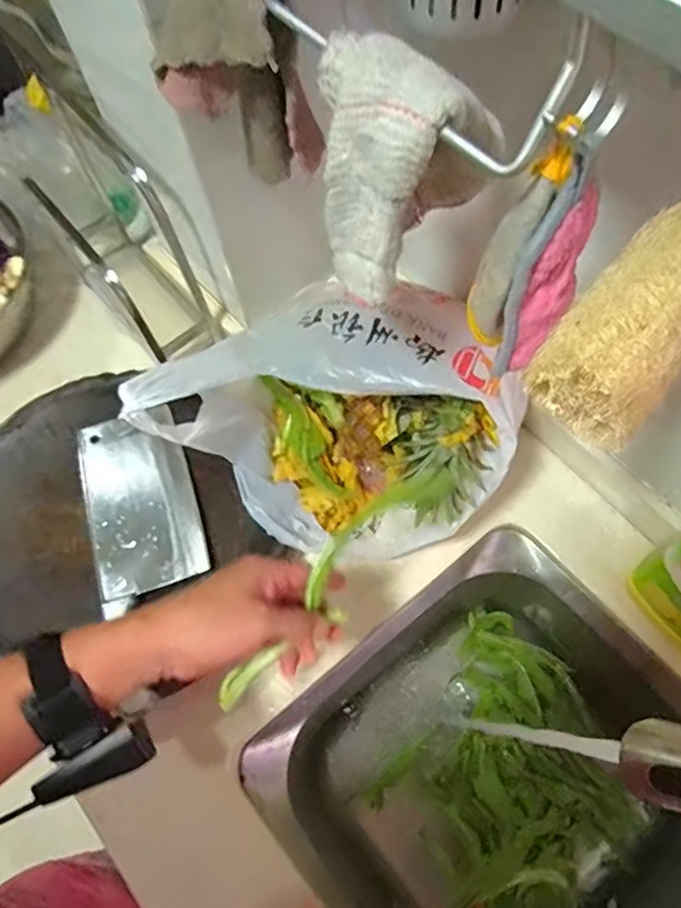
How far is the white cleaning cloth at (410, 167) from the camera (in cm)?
32.8
